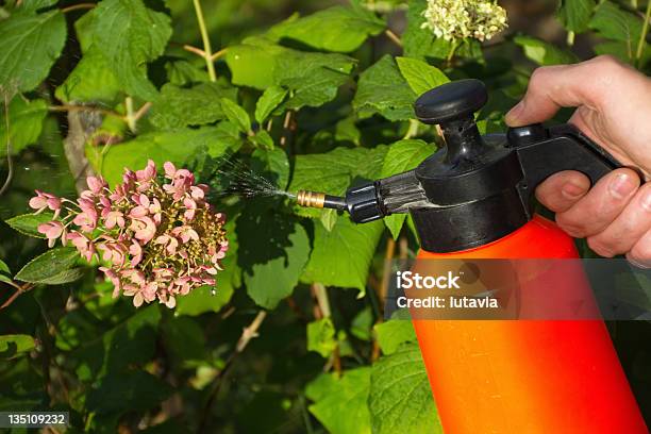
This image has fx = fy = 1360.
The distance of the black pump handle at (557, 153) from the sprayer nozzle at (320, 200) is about 145 millimetres.
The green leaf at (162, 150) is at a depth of 1050 millimetres.
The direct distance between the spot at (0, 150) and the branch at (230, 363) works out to 286 millimetres.
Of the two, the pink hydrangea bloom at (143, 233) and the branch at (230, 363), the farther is the branch.
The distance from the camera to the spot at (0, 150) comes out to 1067 millimetres.
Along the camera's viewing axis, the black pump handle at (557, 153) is 816 millimetres out.
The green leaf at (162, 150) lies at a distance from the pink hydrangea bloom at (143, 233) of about 235 millimetres.
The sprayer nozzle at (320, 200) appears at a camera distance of 808 millimetres.
